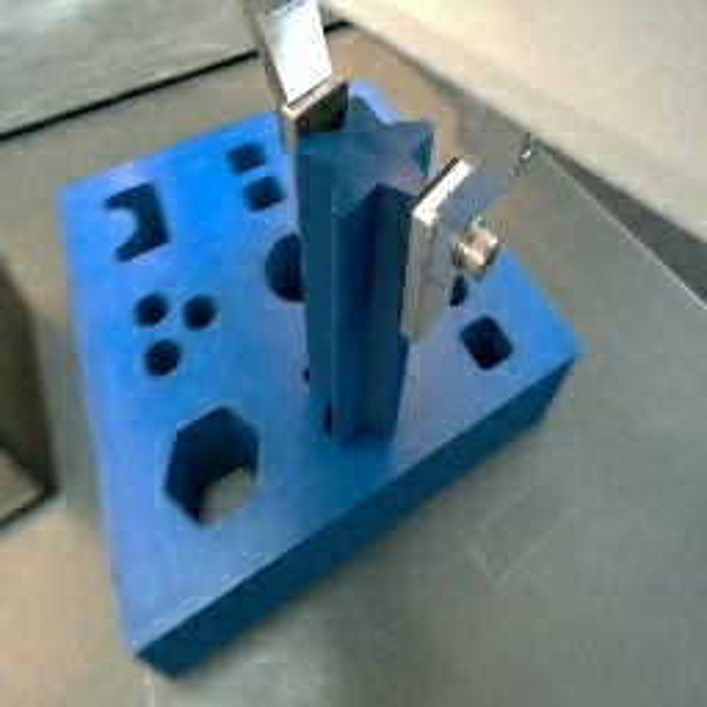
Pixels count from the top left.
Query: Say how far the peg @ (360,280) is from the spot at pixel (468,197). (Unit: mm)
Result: 37 mm
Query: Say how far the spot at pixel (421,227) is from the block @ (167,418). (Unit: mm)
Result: 149 mm
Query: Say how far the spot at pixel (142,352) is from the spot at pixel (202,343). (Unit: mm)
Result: 31 mm
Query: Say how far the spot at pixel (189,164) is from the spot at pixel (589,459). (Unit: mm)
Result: 289 mm
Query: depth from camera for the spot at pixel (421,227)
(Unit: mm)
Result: 104 mm
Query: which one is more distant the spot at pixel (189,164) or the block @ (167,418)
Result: the spot at pixel (189,164)
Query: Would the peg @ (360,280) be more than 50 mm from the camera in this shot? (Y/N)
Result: Y
